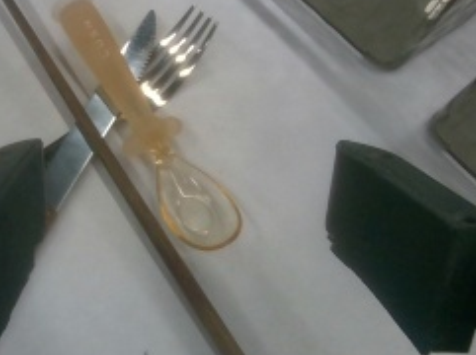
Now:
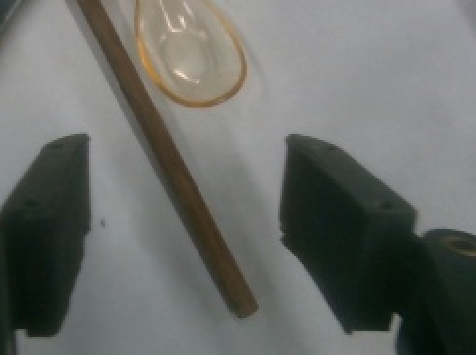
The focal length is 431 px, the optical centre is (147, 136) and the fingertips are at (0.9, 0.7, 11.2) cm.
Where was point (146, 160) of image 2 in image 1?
[175, 297]
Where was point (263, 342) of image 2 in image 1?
out of view
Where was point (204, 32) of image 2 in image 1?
[207, 196]
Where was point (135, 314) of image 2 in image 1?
out of view
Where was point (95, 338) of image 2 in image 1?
out of view
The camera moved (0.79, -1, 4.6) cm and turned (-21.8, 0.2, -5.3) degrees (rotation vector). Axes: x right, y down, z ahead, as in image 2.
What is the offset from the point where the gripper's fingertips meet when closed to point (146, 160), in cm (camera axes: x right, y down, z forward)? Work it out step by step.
Match in image 1: (175, 297)
Lens distortion: small
With the camera's turn undone = (175, 297) rotated by (21.8, -0.2, 5.3) degrees = (165, 128)
Shift in y = 128 - 160 = -32 px
Pixels from centre = 128 - 136 = -8 px
Depth = (focal length × move down - pixels from centre × move ahead) / shift = (431 × (-1) - (-8) × 4.6) / (-32) = (-431 - (-36.8)) / (-32) = -394.2 / (-32) = 12.3 cm
Right of the camera = (x - centre x) × depth / focal length = (146 - 147) × 12.3 / 431 = 0.0 cm
Down from the camera = (y - centre y) × depth / focal length = (160 - 136) × 12.3 / 431 = 0.7 cm
From the fingertips = (right, down, depth) - fingertips = (0.0, 0.7, 12.3) - (0.9, 0.7, 11.2) = (-0.9, 0.0, 1.1) cm
Would closing now pinch that exact spot? maybe
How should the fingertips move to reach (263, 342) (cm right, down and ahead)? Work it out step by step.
Match in image 1: out of view, so can't triangulate
Depth ≈ 12.4 cm
Right of the camera = (x - centre x) × depth / focal length = (263 - 147) × 12.4 / 431 = 3.3 cm
Down from the camera = (y - centre y) × depth / focal length = (342 - 136) × 12.4 / 431 = 5.9 cm
From the fingertips = (right, down, depth) - fingertips = (3.3, 5.9, 12.4) - (0.9, 0.7, 11.2) = (2.4, 5.2, 1.2) cm
Would closing now pinch that exact spot? no
